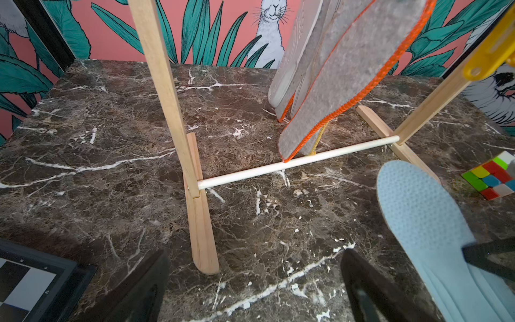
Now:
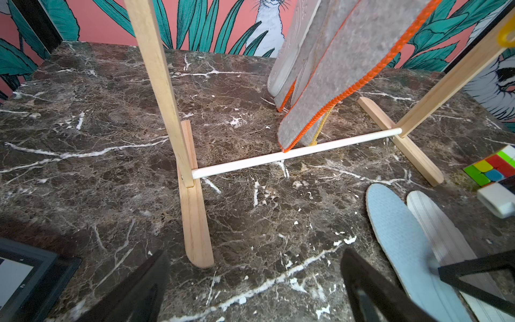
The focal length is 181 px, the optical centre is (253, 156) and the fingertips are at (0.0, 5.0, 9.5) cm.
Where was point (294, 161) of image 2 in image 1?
[294, 170]
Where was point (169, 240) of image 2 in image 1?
[177, 248]
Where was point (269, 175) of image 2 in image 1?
[270, 184]
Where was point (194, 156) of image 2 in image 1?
[199, 167]
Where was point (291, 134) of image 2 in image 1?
[290, 145]
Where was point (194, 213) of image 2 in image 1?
[200, 222]
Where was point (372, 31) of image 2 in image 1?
[361, 57]
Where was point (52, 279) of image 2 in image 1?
[72, 286]
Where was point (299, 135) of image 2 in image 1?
[298, 146]
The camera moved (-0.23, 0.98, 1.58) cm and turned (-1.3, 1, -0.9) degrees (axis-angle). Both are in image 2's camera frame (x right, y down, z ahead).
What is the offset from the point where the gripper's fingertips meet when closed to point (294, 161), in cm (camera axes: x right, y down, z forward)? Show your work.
Same point in image 1: (294, 170)
Lens distortion: small
Without the rotation = (294, 170) rotated by (1.3, -1, 0.9) degrees = (290, 166)
Disparity in y = 166 - 161 = 5 px, too small to triangulate
Depth by eye ≈ 32.1 cm
Right of the camera = (x - centre x) · depth / focal length = (294 - 253) · 32.1 / 181 = 7.3 cm
Down from the camera = (y - centre y) · depth / focal length = (161 - 156) · 32.1 / 181 = 0.9 cm
Offset = (right, down, depth) - fingertips = (7.3, 0.9, 32.1) - (0.0, 5.0, 9.5) = (7.3, -4.1, 22.6) cm
Between the fingers? no
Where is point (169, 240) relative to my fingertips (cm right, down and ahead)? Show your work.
Same point in image 1: (177, 248)
Lens distortion: small
Without the rotation = (177, 248) rotated by (1.3, -1, 0.9) degrees = (173, 242)
Disparity in x = 173 - 169 = 4 px, too small to triangulate
Depth by eye ≈ 22.6 cm
Right of the camera ≈ -10.4 cm
Down from the camera ≈ 9.9 cm
Offset = (right, down, depth) - fingertips = (-10.4, 9.9, 22.6) - (0.0, 5.0, 9.5) = (-10.4, 4.9, 13.1) cm
Between the fingers? no
